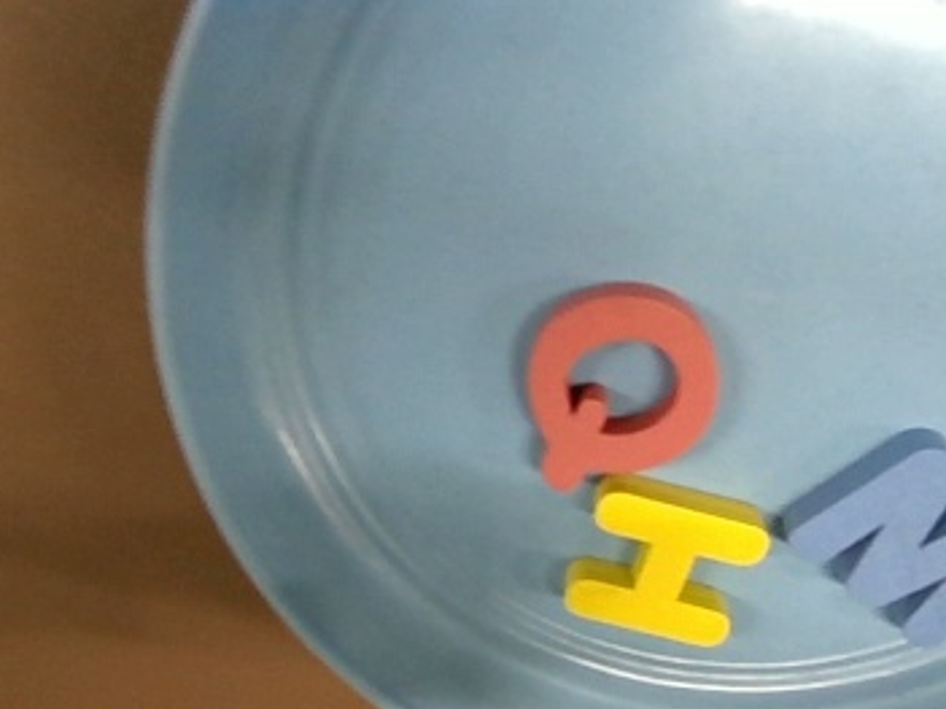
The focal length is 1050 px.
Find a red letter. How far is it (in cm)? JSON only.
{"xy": [613, 314], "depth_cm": 17.1}
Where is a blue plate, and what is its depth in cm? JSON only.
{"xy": [925, 76], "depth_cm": 15.8}
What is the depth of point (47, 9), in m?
0.17
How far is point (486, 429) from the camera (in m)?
0.19
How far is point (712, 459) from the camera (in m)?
0.19
